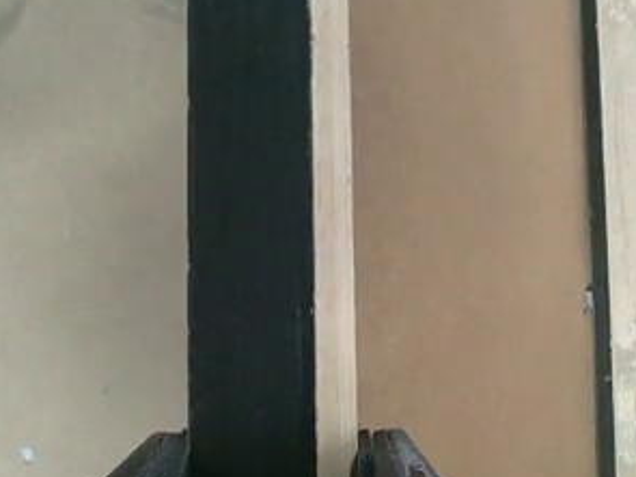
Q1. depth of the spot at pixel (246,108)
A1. It's roughly 0.132 m from the lens.

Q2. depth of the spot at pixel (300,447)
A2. It's roughly 0.122 m from the lens.

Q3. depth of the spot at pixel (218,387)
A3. It's roughly 0.126 m from the lens.

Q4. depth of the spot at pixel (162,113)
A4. It's roughly 0.366 m from the lens.

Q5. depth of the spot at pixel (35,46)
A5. It's roughly 0.349 m from the lens.

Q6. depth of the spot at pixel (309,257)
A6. It's roughly 0.126 m from the lens.

